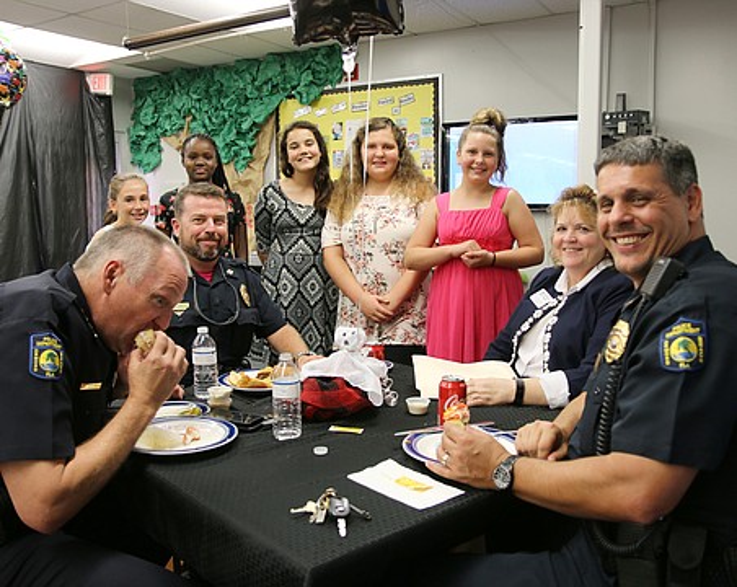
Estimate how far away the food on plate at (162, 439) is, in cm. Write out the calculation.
Edges: (140, 435), (182, 444)
True size ≈ 10.0 cm
Apparent size = √((182 − 140)² + (444 − 435)²) = 43 px
Focal length ≈ 680 px
Depth = focal length × true size / apparent size = 680 × 10.0 / 43 = 158.1 cm
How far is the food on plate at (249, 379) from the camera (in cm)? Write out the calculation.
Edges: (227, 380), (271, 377)
True size ≈ 13.9 cm
Apparent size = √((271 − 227)² + (380 − 377)²) = 44 px
Depth = focal length × true size / apparent size = 680 × 13.9 / 44 = 214.8 cm
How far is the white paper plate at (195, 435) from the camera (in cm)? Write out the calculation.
Edges: (139, 438), (238, 434)
True size ≈ 24.0 cm
Apparent size = √((238 − 139)² + (438 − 434)²) = 99 px
Depth = focal length × true size / apparent size = 680 × 24.0 / 99 = 164.8 cm
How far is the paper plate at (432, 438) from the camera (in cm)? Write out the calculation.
Edges: (401, 448), (515, 439)
True size ≈ 26.3 cm
Apparent size = √((515 − 401)² + (448 − 439)²) = 114 px
Depth = focal length × true size / apparent size = 680 × 26.3 / 114 = 156.9 cm
